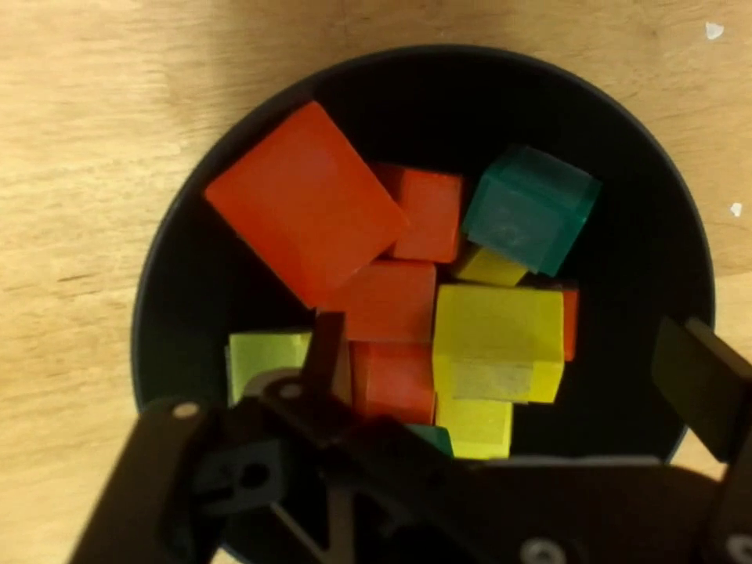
Prompt: Consider the green block at <530, 215>. Is the red block at <307, 207> to its right or its left in the image?
Response: left

Prompt: If the robot picked up the yellow-green block at <262, 356>, which horizontal direction would it need to carry it to reach the green block at <530, 215>?
Response: right

Prompt: To put the red block at <307, 207> at the yellow block at <499, 329>, which way in the frame must it move? Answer with up or down.
Response: down

